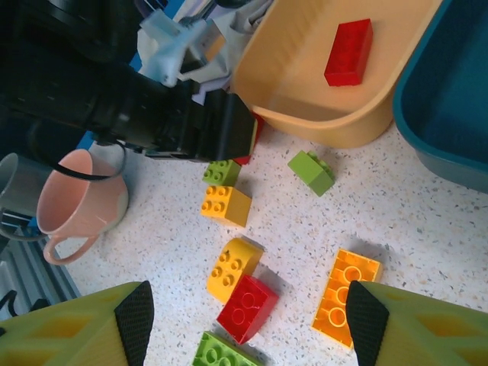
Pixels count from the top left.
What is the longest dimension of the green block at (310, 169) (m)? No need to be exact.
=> 0.04
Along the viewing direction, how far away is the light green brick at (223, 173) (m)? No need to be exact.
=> 0.33
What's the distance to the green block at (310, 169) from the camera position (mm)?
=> 259
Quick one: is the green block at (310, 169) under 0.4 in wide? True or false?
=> False
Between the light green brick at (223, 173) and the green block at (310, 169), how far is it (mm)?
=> 107
